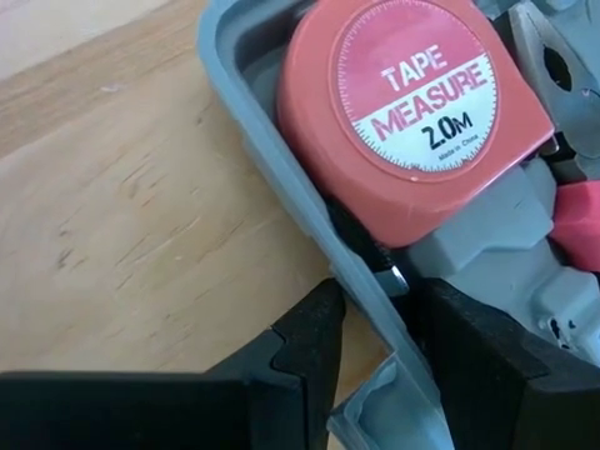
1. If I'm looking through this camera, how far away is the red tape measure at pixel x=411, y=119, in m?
0.084 m
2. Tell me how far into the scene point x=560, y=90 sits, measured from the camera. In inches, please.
4.2 in
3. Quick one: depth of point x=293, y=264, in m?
0.109 m
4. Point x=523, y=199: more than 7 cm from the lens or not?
yes
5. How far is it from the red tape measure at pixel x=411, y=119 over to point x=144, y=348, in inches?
3.2 in
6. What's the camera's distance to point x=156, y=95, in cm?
10.3 cm
